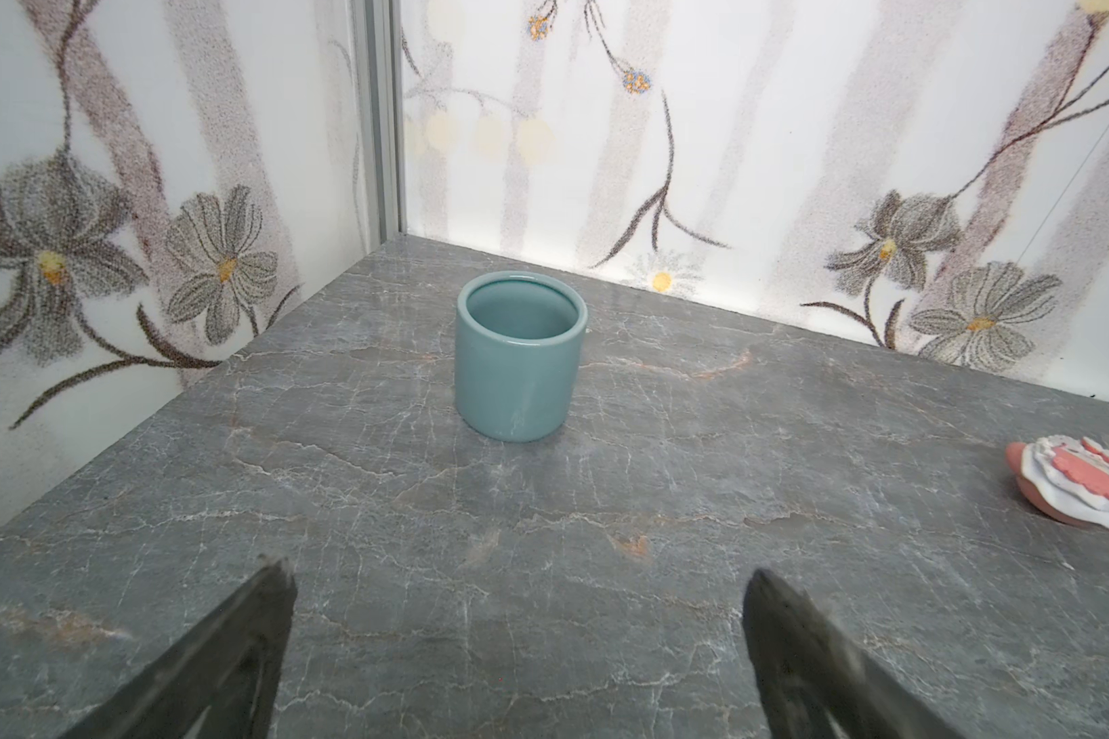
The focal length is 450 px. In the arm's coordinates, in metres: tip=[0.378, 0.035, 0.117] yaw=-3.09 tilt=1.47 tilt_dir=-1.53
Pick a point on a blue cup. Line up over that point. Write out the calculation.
Blue cup: pixel (519, 355)
Going straight down, the gripper lands: below the picture
Gap right in the picture ≈ 0.010 m
Gap up in the picture ≈ 0.140 m
Picture right, in the arm's axes = (cos(yaw), sin(yaw)) = (cos(-3.09), sin(-3.09)) = (-0.999, -0.052)
Picture up, in the arm's axes = (-sin(yaw), cos(yaw)) = (0.052, -0.999)
Move = gap right * picture right + gap up * picture up = 0.010 * (-0.999, -0.052) + 0.140 * (0.052, -0.999) = (-0.003, -0.140) m
Goal = tip + move = (0.378, 0.035) + (-0.003, -0.140) = (0.375, -0.105) m
Length of the move = sqrt((-0.003)^2 + (-0.140)^2) = 0.140 m
Lined up before moving (within 0.02 m)? 0.140 >= 0.02, so no
